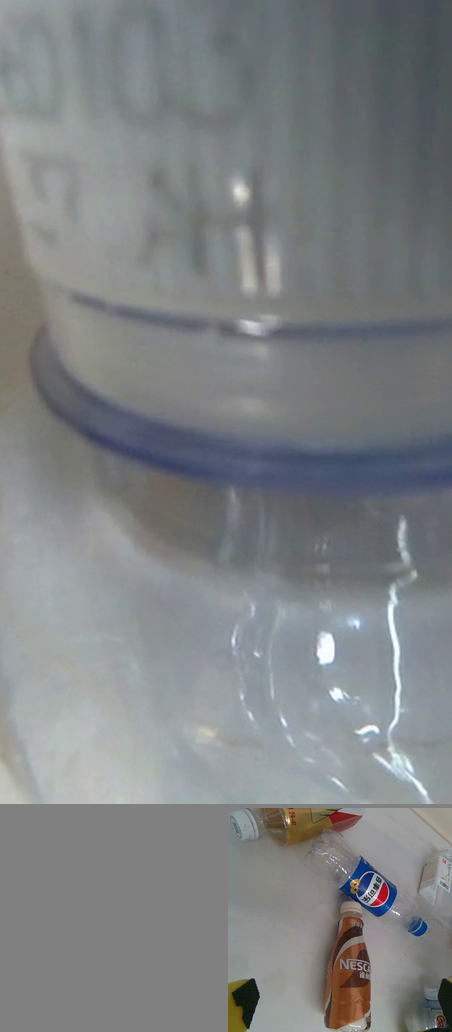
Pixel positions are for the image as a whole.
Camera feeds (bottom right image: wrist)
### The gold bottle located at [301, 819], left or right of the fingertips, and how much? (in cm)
It comes to 5.3cm left.

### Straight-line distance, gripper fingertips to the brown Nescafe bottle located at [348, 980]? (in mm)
Close to 117mm.

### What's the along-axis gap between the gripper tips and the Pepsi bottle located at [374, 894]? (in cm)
About 18.1cm, forward only.

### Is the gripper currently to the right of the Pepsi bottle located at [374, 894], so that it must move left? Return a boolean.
False

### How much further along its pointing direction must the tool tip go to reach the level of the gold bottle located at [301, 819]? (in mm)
I'd say 177mm.

